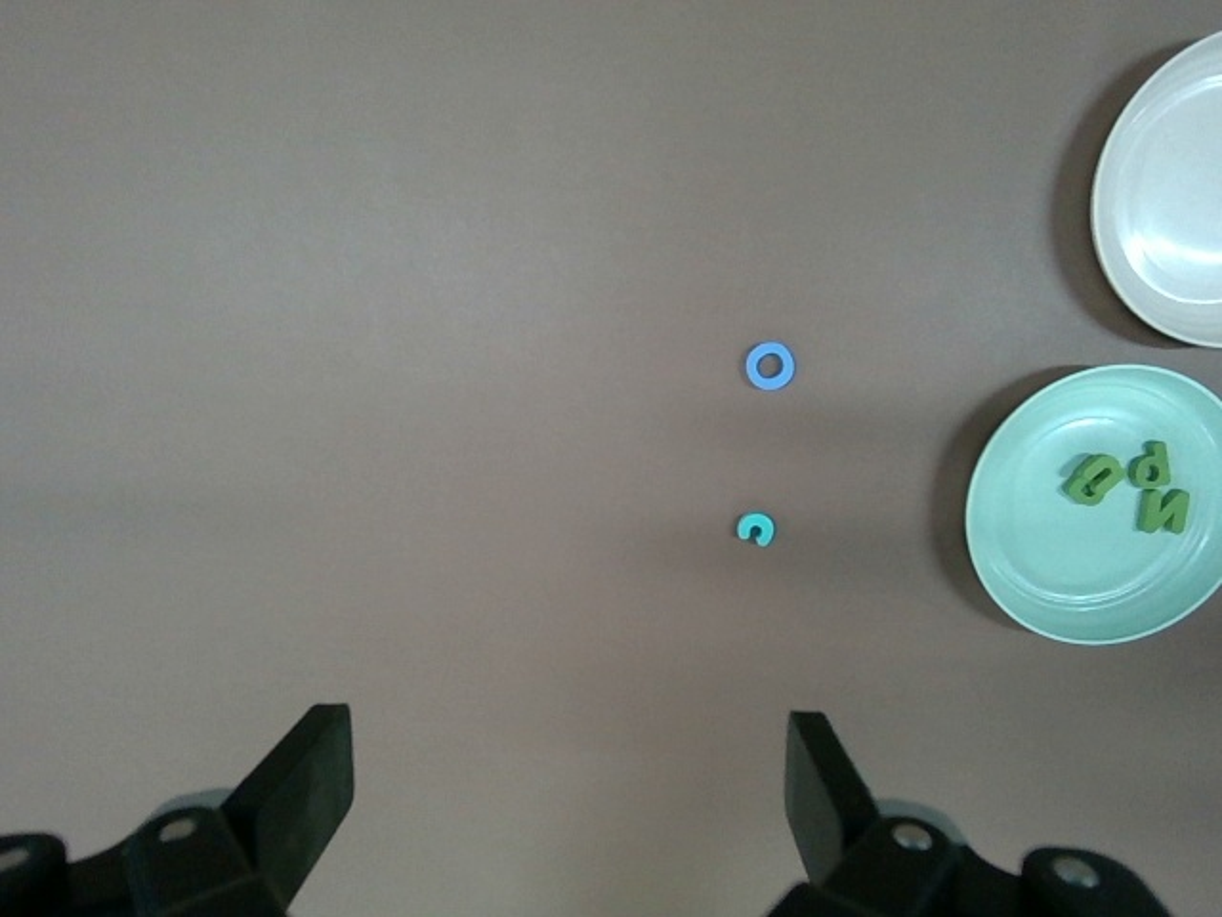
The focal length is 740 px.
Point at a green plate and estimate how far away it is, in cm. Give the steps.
Position in the image: (1072, 568)
Edge pixels: (1094, 369), (1094, 642)
Apparent size = 642 - 369 = 273 px
Actual size ~ 19.5 cm
Distance = focal length * actual size / apparent size = 740 * 19.5 / 273 = 52.9 cm
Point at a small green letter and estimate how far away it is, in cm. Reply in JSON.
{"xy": [1148, 469], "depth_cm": 51.4}
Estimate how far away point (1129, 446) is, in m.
0.514
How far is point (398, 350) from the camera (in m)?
0.516
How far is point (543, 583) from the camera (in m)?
0.545
